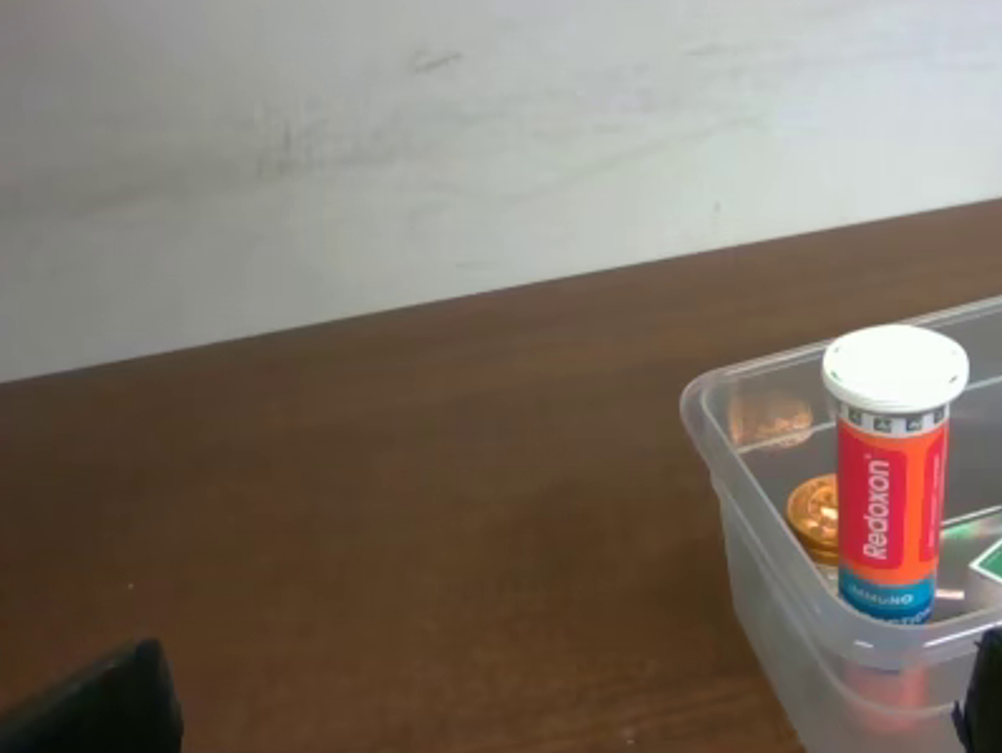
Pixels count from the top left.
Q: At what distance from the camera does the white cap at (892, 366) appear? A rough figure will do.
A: The scene depth at the white cap at (892, 366) is 8 inches.
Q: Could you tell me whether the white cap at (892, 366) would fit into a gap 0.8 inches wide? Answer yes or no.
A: no
